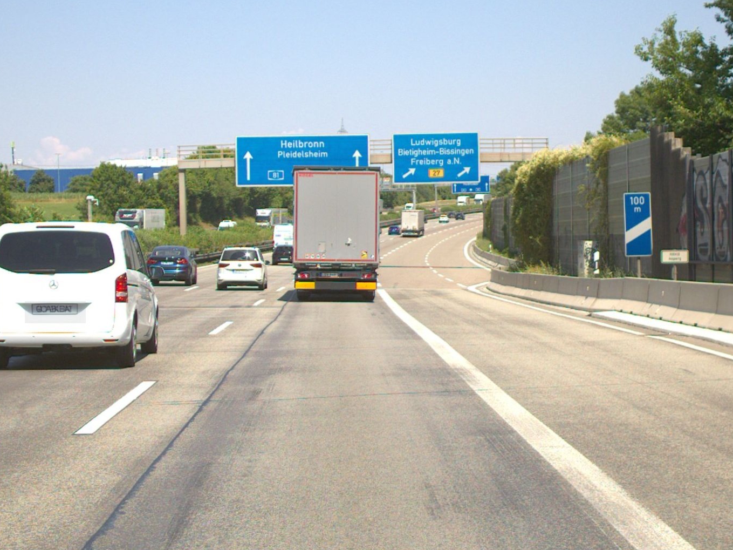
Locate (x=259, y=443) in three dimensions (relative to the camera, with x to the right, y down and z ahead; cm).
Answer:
(-84, 132, 1453)

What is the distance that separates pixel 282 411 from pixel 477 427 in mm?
2298

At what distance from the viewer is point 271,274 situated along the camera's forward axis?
67.4m

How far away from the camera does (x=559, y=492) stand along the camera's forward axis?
461 inches

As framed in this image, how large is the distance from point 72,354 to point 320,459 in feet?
29.1

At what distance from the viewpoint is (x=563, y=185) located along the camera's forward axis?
70287mm

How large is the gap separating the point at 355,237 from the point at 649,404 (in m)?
35.3

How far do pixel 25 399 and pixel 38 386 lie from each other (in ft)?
4.97

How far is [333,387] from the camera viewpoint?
20386 mm

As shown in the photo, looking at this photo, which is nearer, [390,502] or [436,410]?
[390,502]

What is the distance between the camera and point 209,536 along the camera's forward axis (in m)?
9.92

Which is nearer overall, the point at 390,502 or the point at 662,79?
the point at 390,502

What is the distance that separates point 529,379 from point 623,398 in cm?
267

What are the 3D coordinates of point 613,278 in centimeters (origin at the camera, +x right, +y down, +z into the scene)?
(697, 11, 5217)

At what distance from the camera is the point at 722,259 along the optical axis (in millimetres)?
39243

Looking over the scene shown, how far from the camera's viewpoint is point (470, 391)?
19883 mm

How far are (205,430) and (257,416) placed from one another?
4.63ft

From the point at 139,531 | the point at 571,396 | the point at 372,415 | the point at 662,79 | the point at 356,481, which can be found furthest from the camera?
the point at 662,79

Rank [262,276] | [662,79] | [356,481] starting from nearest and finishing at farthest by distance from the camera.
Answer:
[356,481], [662,79], [262,276]

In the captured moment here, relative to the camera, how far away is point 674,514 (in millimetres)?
10728

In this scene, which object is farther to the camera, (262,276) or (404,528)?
(262,276)

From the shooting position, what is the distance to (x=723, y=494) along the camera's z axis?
11668 mm

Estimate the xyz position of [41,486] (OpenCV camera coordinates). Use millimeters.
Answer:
(-2099, 1356, 11925)
